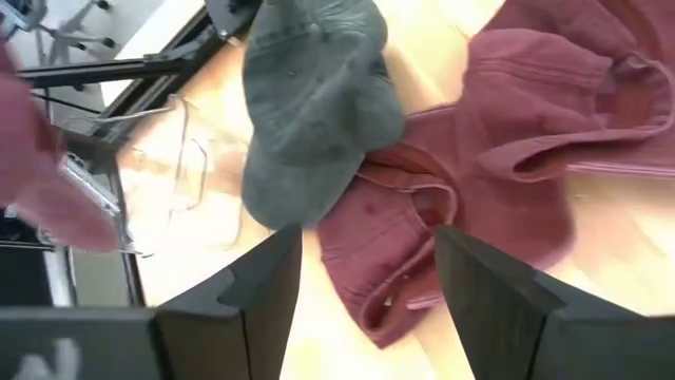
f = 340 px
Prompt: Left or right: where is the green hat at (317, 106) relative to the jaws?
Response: left

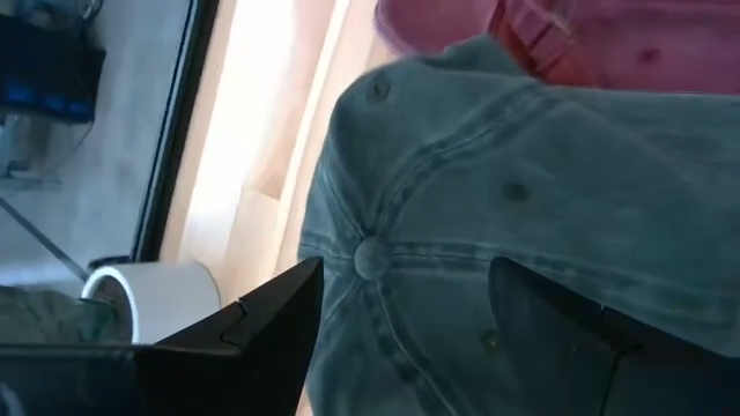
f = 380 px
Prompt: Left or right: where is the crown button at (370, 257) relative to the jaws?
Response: left

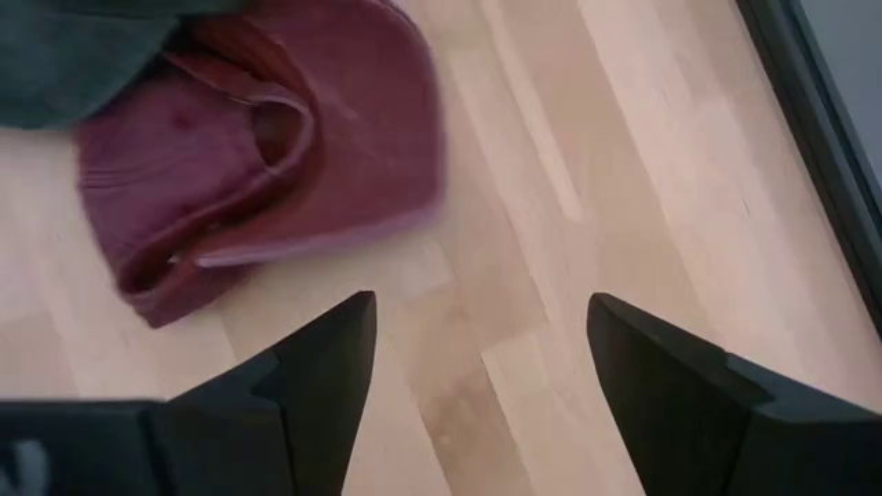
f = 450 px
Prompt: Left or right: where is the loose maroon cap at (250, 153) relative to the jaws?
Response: left

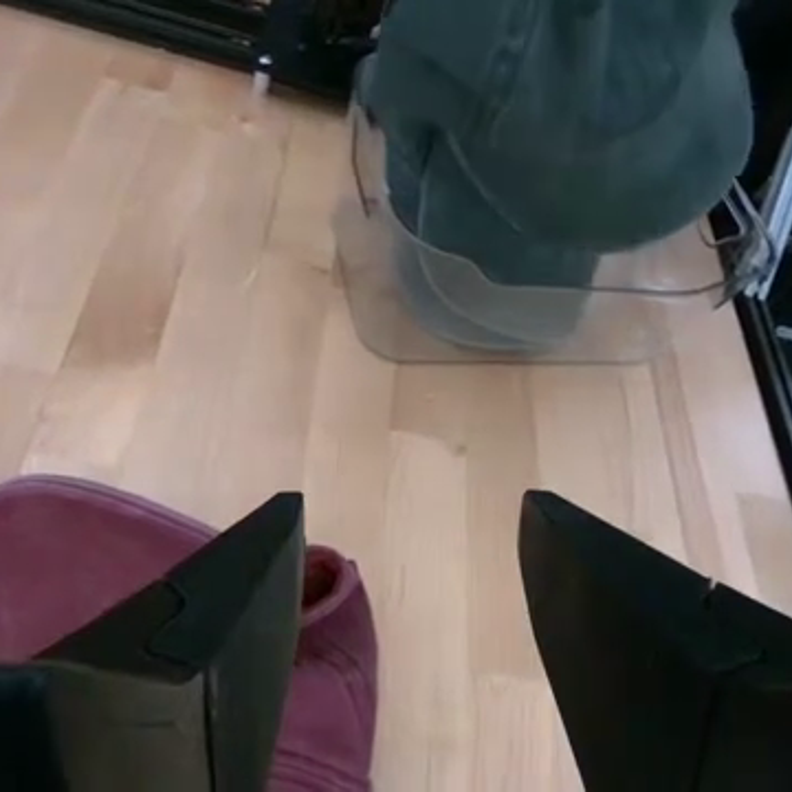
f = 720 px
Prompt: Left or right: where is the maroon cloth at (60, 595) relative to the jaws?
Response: left

